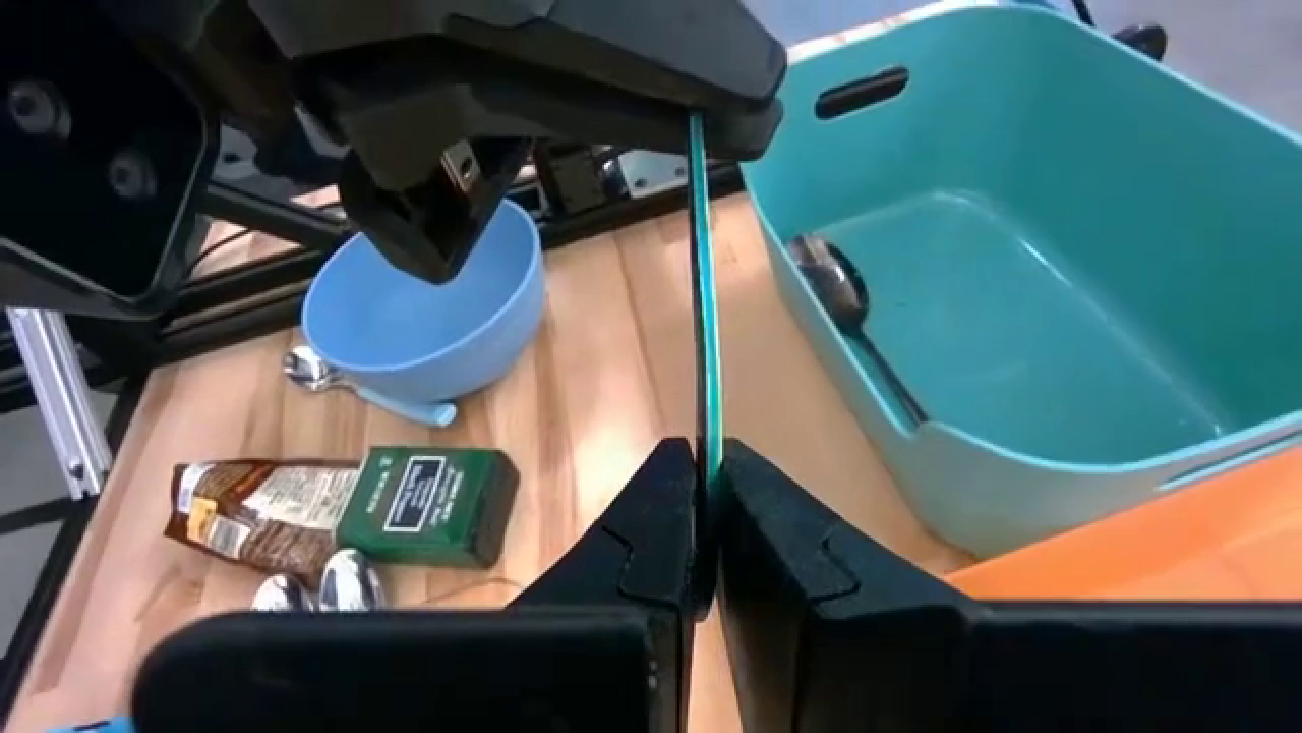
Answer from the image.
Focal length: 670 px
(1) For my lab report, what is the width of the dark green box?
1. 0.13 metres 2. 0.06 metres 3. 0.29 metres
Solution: 2
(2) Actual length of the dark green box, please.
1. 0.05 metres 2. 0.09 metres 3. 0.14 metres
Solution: 2
